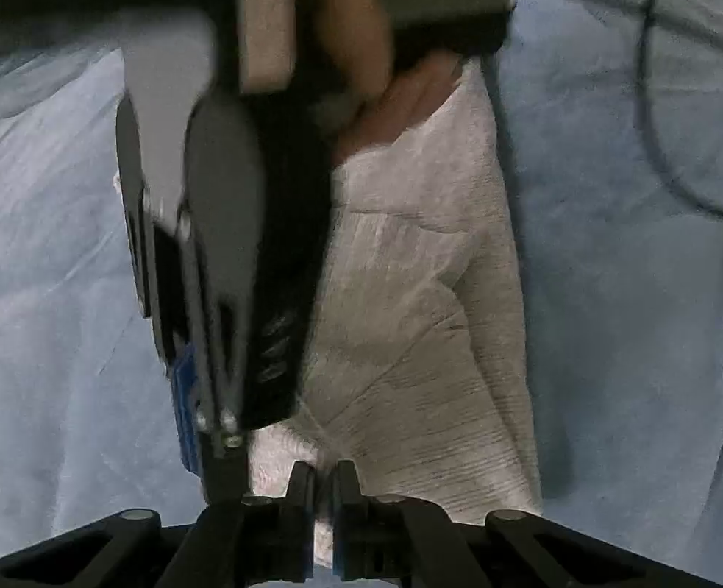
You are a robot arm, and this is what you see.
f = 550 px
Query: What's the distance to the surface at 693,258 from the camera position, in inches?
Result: 9.8 in
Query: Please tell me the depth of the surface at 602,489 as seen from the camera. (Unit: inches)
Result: 8.6 in
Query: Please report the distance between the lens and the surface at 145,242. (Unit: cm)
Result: 15.2 cm
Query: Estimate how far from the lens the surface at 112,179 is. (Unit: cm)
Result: 38.5 cm
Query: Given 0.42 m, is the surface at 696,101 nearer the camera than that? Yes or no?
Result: yes
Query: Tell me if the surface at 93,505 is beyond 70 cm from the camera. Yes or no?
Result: no
